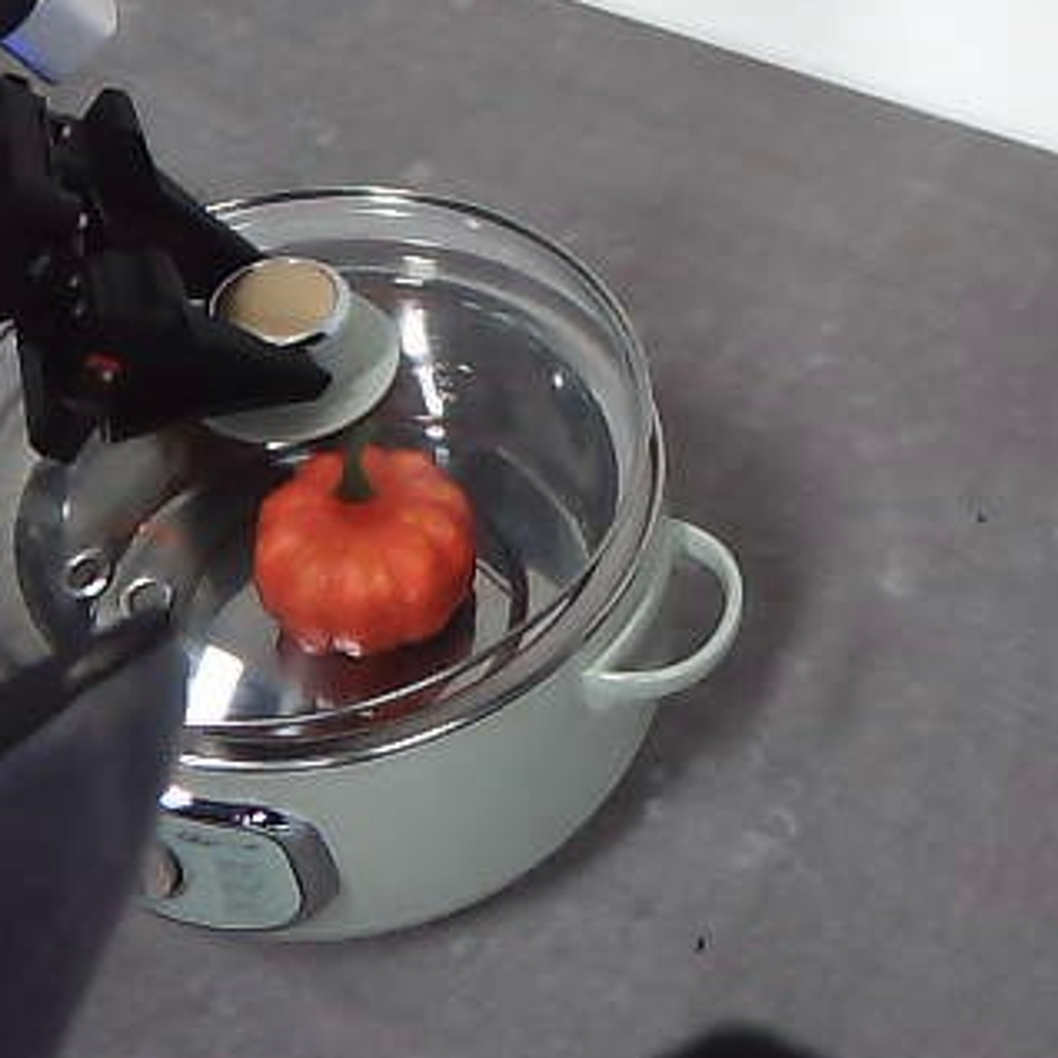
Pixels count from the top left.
I need the width of the pumpkin. Give it in inches. Answer in JSON. -> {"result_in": 3.2}
Figure out whether the pot or the lid is nearer the camera. Answer in JSON. -> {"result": "pot"}
